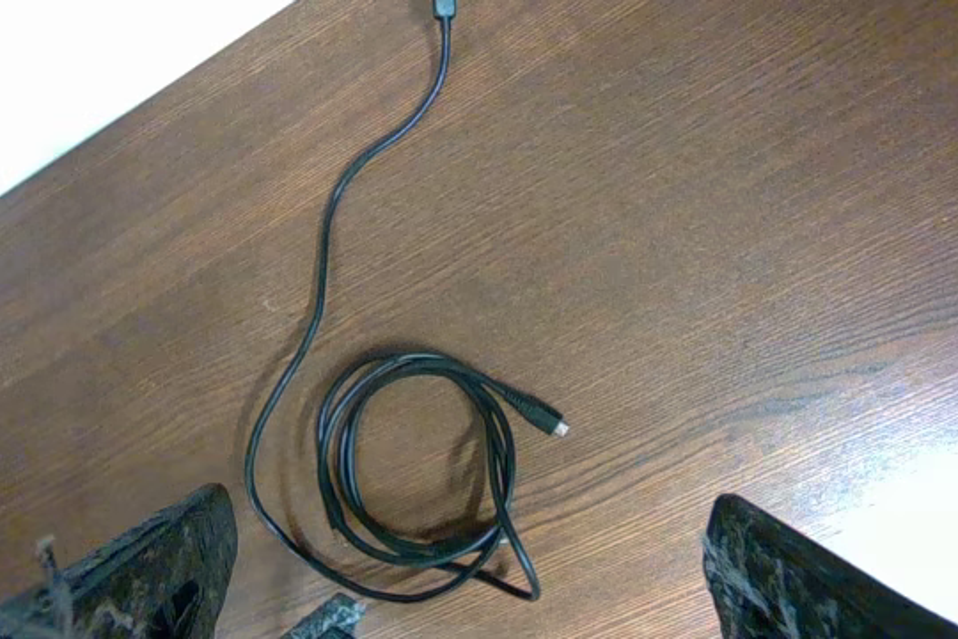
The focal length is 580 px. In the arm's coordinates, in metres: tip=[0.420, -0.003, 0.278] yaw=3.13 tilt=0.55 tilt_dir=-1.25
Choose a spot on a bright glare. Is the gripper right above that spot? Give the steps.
Bright glare: pixel (905, 515)
Where the gripper would land: (560, 411)
Gap right in the picture ~ 0.199 m
Gap up in the picture ~ -0.056 m
Picture right, in the arm's axes = (cos(yaw), sin(yaw)) = (cos(3.13), sin(3.13)) = (-1.000, 0.012)
Picture up, in the arm's axes = (-sin(yaw), cos(yaw)) = (-0.012, -1.000)
Move = gap right * picture right + gap up * picture up = 0.199 * (-1.000, 0.012) + (-0.056) * (-0.012, -1.000) = (-0.198, 0.058) m
Goal = tip + move = (0.420, -0.003) + (-0.198, 0.058) = (0.222, 0.055) m
Length of the move = sqrt((-0.198)**2 + 0.058**2) = 0.206 m
Lined up (within 0.02 m)? 0.206 >= 0.02, so no
